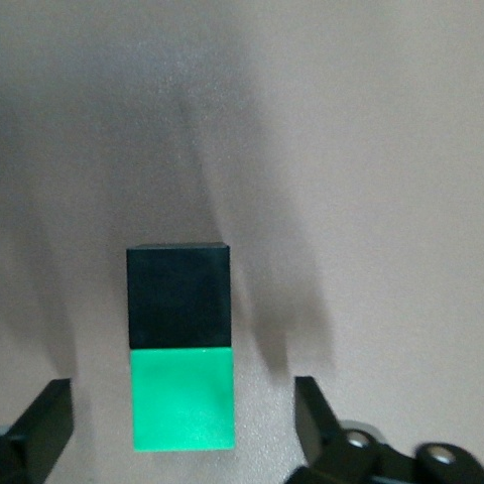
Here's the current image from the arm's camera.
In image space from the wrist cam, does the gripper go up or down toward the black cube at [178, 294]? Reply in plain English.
For pointing at the black cube at [178, 294], the required shift in the wrist image is up.
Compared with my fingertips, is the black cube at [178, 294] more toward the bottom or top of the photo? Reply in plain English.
The black cube at [178, 294] is closer to the top edge than the fingertips.
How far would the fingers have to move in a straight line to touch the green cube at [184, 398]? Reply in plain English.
The distance separating the green cube at [184, 398] from the fingertips is 1.5 inches.
